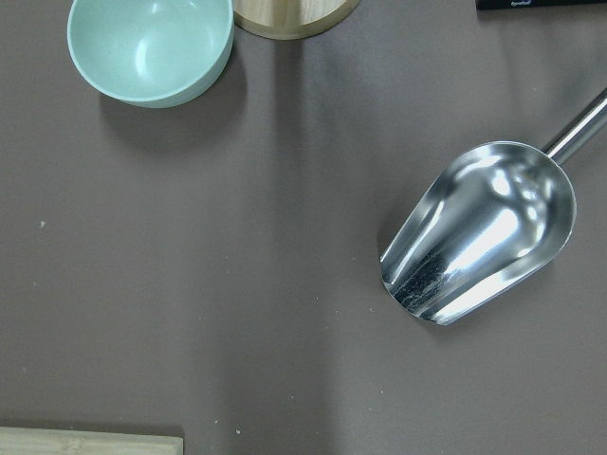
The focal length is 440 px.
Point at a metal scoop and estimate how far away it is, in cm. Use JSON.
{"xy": [484, 233], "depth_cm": 32.7}
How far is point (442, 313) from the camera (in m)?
0.332
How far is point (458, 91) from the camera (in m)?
0.368
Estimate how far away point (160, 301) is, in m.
0.369
